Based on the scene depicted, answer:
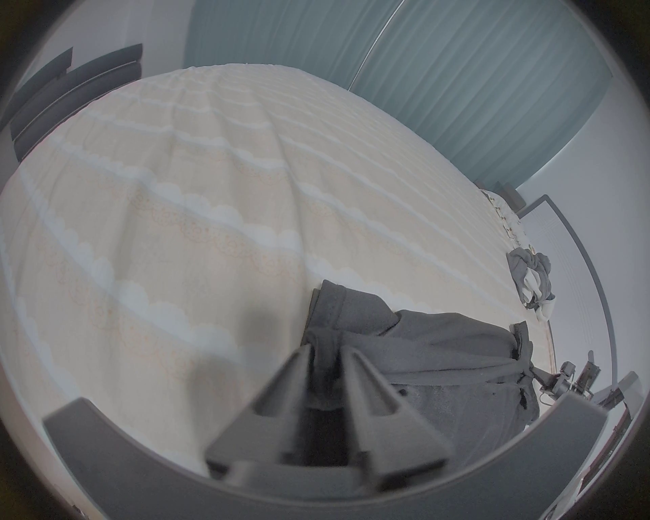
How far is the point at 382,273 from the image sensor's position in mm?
156

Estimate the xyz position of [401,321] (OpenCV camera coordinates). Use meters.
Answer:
(0.063, 0.051, 0.132)

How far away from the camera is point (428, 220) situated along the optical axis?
255 mm

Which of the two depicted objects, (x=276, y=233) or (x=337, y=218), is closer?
(x=276, y=233)

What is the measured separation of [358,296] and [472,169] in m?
1.904

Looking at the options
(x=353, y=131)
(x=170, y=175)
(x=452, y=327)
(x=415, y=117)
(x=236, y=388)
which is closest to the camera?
(x=236, y=388)

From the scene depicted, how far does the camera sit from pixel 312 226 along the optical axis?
147mm

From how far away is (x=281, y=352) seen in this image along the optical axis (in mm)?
94

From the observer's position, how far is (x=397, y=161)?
0.336m

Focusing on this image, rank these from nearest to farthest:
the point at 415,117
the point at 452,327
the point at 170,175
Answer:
the point at 170,175
the point at 452,327
the point at 415,117

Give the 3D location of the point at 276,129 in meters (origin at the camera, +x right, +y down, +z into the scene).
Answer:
(-0.067, -0.184, 0.207)

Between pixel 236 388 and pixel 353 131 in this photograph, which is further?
pixel 353 131

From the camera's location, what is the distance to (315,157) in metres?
0.204

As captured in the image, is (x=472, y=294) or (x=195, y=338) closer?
(x=195, y=338)

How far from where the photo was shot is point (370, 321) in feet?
0.392

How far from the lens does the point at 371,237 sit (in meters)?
0.174

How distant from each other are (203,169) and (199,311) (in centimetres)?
12.4

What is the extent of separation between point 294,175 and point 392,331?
0.564 ft

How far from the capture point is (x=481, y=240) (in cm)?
36.6

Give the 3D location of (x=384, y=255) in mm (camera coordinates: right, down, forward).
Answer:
(59, -5, 169)

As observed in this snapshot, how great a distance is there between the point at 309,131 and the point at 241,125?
10.6 cm

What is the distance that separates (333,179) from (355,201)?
3.8cm

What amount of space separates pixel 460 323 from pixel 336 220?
18.1 cm
